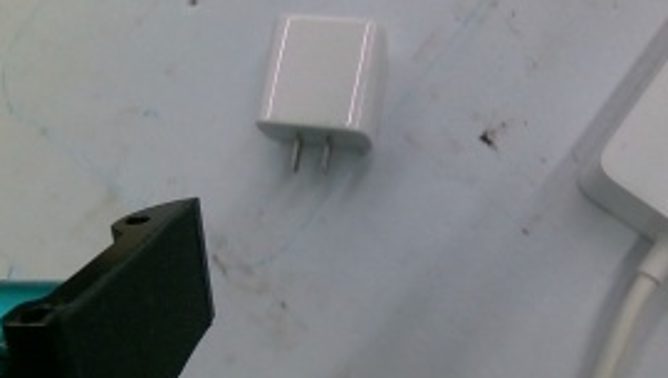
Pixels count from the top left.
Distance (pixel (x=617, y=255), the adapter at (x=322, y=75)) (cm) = 13.9
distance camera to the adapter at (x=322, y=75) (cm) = 21.9
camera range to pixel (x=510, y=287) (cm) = 20.9
